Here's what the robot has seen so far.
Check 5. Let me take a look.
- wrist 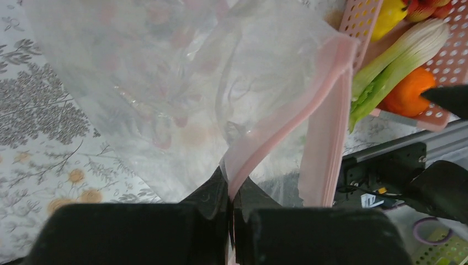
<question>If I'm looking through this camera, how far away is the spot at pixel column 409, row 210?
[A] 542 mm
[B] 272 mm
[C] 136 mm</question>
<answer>A</answer>
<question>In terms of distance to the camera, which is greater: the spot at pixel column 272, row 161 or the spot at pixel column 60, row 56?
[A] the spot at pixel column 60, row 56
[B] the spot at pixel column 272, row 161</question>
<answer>B</answer>
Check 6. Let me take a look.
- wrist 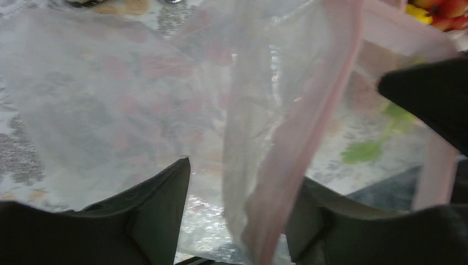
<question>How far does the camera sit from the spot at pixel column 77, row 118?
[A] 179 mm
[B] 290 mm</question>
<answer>B</answer>
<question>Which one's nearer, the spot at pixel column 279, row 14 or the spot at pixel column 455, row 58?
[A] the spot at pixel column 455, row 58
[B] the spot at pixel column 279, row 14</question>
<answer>A</answer>
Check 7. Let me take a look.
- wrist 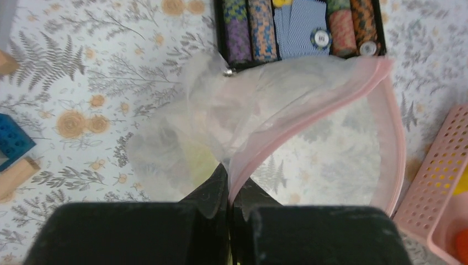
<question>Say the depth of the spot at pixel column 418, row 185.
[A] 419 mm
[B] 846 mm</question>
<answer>A</answer>
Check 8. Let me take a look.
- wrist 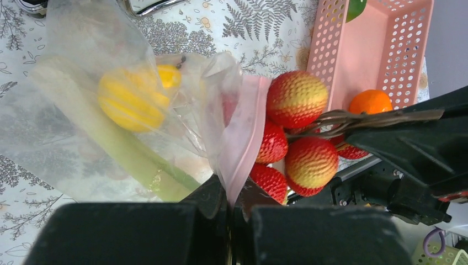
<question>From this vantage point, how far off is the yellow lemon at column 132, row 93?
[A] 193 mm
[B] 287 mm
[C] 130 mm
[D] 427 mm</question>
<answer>B</answer>
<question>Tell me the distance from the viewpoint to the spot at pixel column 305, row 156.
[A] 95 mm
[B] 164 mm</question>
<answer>B</answer>
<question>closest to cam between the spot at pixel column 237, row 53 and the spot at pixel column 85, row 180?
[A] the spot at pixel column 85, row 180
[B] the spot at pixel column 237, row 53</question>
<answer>A</answer>
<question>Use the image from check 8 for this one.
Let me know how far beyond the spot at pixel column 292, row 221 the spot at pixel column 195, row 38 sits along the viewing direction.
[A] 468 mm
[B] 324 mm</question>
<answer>B</answer>
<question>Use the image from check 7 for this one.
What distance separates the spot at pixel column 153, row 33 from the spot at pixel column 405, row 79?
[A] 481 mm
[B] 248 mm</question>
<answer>A</answer>
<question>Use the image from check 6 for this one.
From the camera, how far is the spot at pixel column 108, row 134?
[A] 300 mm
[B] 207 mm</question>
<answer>A</answer>
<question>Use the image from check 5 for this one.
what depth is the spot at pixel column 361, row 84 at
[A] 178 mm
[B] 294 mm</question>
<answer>B</answer>
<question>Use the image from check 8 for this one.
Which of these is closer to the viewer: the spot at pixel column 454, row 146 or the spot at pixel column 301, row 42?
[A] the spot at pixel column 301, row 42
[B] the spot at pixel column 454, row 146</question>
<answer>B</answer>
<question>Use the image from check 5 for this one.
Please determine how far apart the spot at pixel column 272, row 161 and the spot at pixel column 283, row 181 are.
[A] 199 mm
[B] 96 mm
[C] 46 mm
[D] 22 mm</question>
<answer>C</answer>
